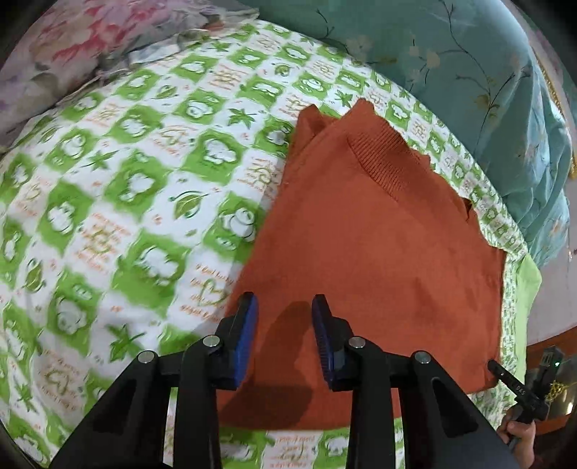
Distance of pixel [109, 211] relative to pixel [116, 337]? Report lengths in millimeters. 77
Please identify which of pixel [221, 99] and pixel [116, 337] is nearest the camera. pixel [116, 337]
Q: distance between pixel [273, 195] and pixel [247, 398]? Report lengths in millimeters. 139
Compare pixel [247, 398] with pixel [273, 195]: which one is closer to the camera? pixel [247, 398]
